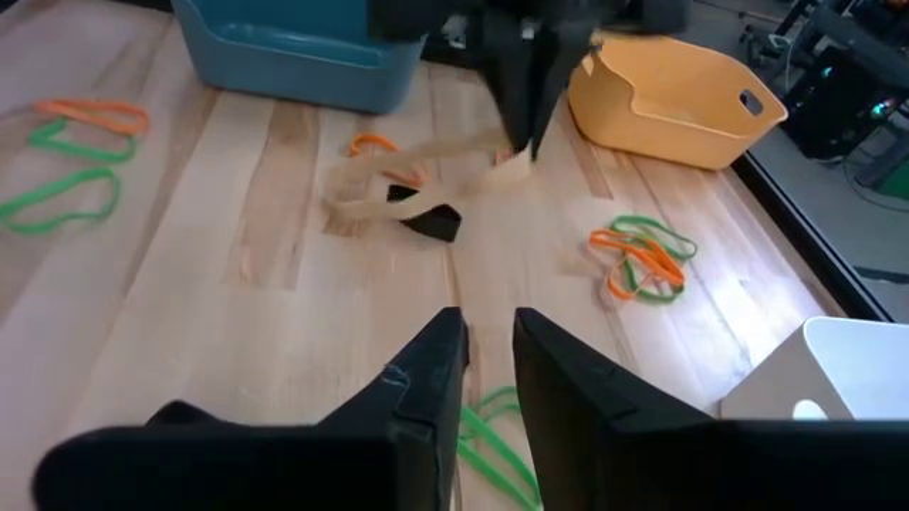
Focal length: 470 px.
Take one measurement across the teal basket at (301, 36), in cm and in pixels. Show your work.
Physical size ≈ 18.3 cm
Opposite edges: (181, 26), (416, 64)
Size in the image = √((416 - 181)² + (64 - 26)²) = 238 px
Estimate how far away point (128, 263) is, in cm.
26.3
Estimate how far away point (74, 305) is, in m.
0.24
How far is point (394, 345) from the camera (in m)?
0.27
